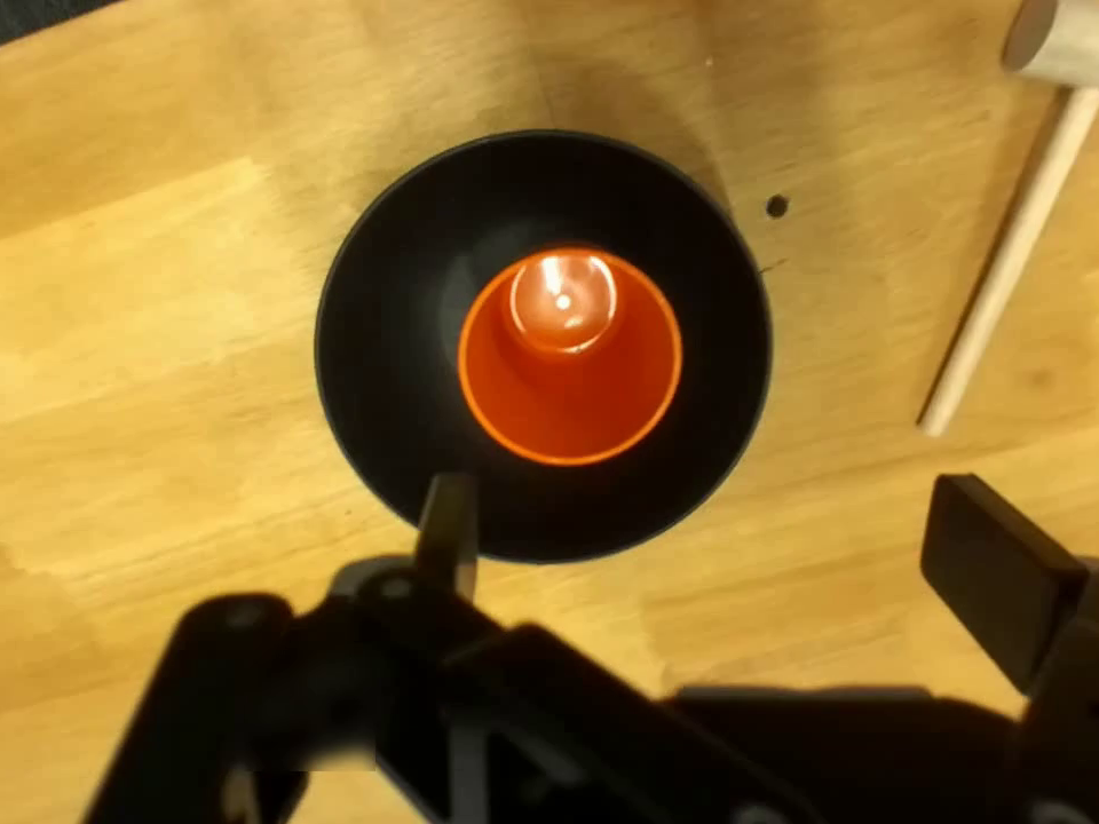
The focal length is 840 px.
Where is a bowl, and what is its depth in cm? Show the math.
Position in the image: (386, 343)
Opposite edges: (337, 253), (751, 436)
Span in the image = √((751 - 337)² + (436 - 253)²) = 453 px
True span ≈ 17.5 cm
Distance = focal length · true span / span in the image = 840 · 17.5 / 453 = 32.5 cm
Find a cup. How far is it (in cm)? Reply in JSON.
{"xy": [569, 394], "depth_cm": 37.1}
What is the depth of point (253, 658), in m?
0.099
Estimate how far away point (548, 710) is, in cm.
8.4
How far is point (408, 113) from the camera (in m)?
0.355
